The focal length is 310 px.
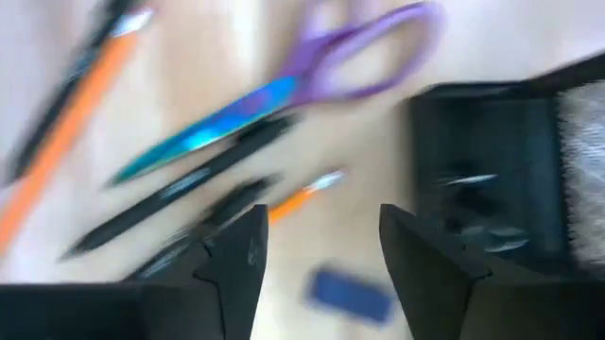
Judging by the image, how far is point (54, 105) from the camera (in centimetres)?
16.4

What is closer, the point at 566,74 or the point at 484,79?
the point at 566,74

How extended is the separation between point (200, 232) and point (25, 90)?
0.407 feet

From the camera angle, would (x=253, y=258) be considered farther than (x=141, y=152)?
No

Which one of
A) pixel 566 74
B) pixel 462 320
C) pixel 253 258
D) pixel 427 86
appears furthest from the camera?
pixel 427 86

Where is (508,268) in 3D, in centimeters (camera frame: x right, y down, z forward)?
(4.3, 2.0, 6.3)

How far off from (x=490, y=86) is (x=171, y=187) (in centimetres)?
18.1

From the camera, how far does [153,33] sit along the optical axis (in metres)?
0.17

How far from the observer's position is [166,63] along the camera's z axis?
17.5cm

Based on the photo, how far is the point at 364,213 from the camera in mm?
183

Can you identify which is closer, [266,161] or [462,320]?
[462,320]

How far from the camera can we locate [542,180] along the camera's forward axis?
184 millimetres

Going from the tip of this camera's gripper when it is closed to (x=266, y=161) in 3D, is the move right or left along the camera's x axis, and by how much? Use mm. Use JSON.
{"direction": "left", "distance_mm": 31}

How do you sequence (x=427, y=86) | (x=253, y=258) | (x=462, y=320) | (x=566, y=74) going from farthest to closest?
1. (x=427, y=86)
2. (x=566, y=74)
3. (x=253, y=258)
4. (x=462, y=320)

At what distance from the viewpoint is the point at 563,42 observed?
0.646 feet

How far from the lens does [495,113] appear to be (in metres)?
0.18

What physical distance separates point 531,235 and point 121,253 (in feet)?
0.77

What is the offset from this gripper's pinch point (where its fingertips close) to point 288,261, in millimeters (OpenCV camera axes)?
(-18, 34, 69)

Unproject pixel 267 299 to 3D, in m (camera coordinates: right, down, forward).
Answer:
(-0.020, 0.075, 0.176)

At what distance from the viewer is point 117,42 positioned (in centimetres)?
17.0

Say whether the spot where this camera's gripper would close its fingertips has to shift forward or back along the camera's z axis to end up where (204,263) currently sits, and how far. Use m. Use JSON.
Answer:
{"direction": "back", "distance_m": 0.045}

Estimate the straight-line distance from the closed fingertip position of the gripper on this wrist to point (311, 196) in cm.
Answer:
7.1

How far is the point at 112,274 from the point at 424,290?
167 millimetres

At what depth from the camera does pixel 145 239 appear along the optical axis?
0.563 ft

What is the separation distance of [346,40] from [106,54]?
0.13m

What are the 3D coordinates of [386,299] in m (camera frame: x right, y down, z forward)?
(0.050, 0.077, 0.182)
